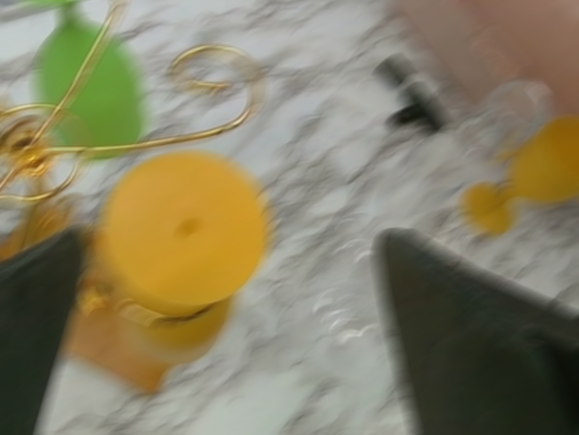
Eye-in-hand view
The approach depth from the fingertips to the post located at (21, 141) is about 96 millimetres.
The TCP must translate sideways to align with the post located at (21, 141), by 112 millimetres to the left.
